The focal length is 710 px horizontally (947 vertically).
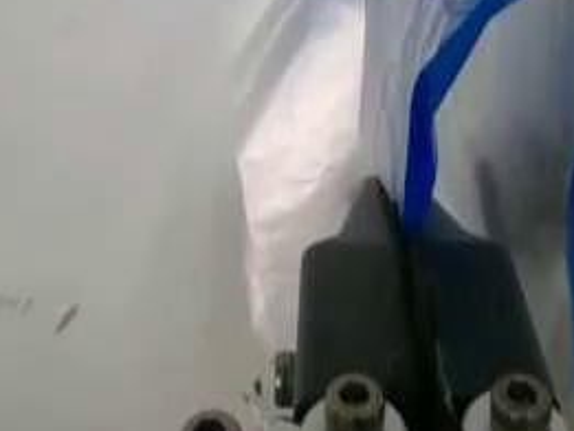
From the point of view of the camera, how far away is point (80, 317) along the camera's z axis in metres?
0.287

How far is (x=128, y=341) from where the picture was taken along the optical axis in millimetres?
295

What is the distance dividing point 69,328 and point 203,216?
0.063 meters

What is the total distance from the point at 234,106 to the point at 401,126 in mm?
150

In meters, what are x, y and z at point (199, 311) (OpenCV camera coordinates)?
(-0.035, 0.030, 0.297)

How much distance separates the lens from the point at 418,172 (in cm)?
12.5

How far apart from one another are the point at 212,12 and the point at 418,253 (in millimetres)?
160

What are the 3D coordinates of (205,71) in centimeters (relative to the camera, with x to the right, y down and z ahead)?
(-2.9, -4.0, 26.4)

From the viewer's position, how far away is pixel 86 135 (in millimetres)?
264

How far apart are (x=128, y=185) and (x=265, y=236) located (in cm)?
5.6

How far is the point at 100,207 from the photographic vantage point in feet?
0.897

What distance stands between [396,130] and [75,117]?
0.535 feet

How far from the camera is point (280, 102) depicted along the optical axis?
256mm

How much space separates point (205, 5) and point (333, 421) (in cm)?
18.7

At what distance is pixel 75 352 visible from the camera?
0.956 ft

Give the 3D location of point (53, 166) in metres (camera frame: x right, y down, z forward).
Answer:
(-0.084, -0.014, 0.265)

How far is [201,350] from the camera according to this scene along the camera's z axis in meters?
0.303

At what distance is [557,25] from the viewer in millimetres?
229
